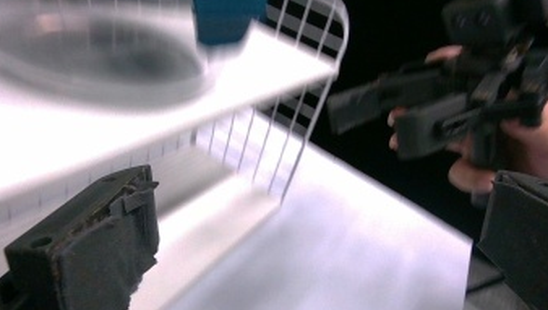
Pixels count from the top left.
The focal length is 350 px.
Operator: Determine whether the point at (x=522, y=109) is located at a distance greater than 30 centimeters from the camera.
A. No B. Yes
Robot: A
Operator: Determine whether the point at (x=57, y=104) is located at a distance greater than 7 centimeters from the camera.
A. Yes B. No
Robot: A
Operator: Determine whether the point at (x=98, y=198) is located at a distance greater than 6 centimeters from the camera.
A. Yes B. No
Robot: A
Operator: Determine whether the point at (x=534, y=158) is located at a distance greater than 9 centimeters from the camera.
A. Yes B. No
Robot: A
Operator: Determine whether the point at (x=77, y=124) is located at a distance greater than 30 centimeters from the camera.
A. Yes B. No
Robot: B
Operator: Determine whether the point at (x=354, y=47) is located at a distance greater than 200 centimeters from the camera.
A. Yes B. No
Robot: B
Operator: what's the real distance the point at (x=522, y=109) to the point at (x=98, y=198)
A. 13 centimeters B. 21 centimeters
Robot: B
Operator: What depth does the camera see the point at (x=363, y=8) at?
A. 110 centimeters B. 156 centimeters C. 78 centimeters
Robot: A
